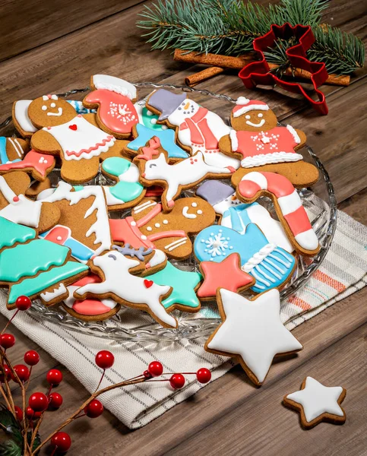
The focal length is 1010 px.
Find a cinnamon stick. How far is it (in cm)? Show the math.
Pixel: (246, 60)
Edges: (175, 52), (349, 81)
Apparent span = √((349 - 175)² + (81 - 52)²) = 176 px
Real span ≈ 19.7 cm
Depth = focal length × real span / apparent span = 1010 × 19.7 / 176 = 113.1 cm
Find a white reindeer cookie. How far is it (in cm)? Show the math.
Pixel: (127, 286)
Edges: (90, 265), (177, 322)
Apparent span = √((177 - 90)² + (322 - 265)²) = 104 px
Real span ≈ 8.7 cm
Depth = focal length × real span / apparent span = 1010 × 8.7 / 104 = 84.5 cm
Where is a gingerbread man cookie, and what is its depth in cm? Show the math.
Pixel: (164, 226)
Edges: (111, 232), (214, 219)
Apparent span = √((214 - 111)² + (232 - 219)²) = 104 px
Real span ≈ 9.4 cm
Depth = focal length × real span / apparent span = 1010 × 9.4 / 104 = 91.3 cm
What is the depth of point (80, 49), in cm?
116.9
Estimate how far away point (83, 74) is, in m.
1.132
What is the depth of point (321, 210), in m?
0.960
